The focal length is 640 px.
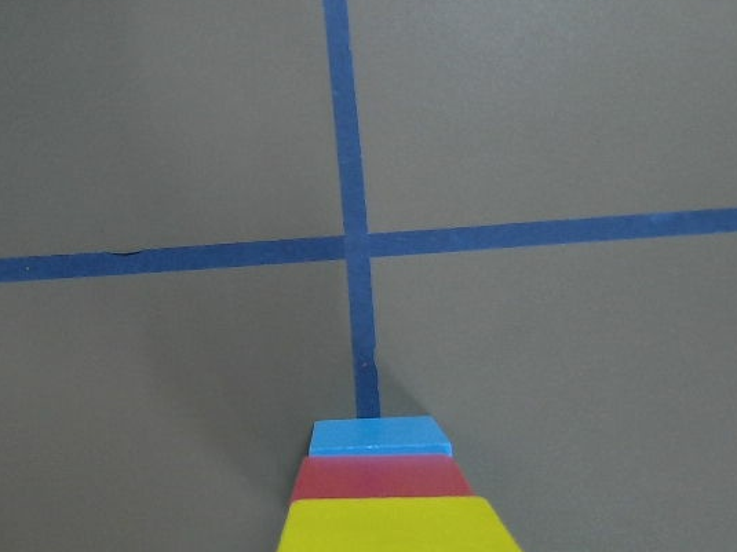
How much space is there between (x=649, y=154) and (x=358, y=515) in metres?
0.194

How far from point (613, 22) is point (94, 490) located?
0.949 feet

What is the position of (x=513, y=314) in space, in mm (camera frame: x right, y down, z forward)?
(59, 16, 266)

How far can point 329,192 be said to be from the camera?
265 millimetres

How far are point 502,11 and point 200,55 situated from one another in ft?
0.419

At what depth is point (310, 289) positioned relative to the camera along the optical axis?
26.4cm

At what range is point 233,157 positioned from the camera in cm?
26.4

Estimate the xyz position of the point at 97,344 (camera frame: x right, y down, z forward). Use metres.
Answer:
(-0.111, 0.028, 0.261)

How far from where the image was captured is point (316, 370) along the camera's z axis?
264 millimetres

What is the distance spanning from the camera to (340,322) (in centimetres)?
26.4

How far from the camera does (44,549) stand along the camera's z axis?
0.850 feet

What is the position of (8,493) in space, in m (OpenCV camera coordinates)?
(-0.147, 0.089, 0.259)

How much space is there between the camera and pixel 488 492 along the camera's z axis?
10.46 inches

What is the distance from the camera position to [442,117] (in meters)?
0.266

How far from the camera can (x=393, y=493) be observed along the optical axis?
182 millimetres

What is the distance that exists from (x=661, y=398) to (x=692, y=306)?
40 mm

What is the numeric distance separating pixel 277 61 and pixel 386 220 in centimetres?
8.1

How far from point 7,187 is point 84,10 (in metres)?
0.081
